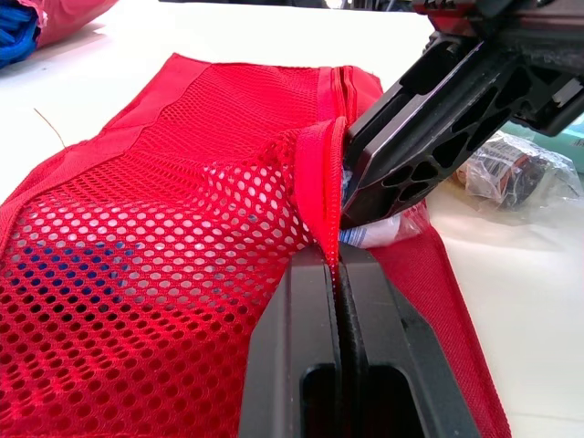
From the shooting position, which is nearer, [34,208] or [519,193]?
[34,208]

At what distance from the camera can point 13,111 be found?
0.246 metres

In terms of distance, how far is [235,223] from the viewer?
11.8cm

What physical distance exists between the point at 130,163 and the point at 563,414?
0.188m

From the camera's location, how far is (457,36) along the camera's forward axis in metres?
0.112

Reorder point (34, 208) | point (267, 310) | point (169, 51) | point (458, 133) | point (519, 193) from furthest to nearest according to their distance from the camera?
point (169, 51), point (519, 193), point (34, 208), point (458, 133), point (267, 310)

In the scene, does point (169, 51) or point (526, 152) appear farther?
point (169, 51)

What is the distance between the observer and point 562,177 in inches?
6.96

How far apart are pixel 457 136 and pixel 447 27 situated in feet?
0.122

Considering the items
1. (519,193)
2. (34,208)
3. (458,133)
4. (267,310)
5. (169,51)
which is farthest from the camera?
(169,51)

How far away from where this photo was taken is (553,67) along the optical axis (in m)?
0.093

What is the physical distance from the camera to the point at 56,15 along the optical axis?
0.369 metres

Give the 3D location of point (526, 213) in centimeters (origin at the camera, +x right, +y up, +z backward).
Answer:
(11.1, 0.3, -16.9)

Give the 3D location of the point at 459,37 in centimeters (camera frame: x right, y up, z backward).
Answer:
(5.2, 5.7, -11.1)

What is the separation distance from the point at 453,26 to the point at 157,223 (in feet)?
0.376

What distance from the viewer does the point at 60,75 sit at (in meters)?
0.304

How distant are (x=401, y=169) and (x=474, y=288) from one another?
59 millimetres

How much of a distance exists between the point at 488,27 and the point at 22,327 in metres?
0.150

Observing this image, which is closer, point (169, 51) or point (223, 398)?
point (223, 398)

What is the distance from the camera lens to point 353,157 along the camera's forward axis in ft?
0.396

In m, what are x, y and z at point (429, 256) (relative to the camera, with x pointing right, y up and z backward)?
(0.053, -0.014, -0.138)

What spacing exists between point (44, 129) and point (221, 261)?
192mm

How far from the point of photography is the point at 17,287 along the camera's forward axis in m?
0.098
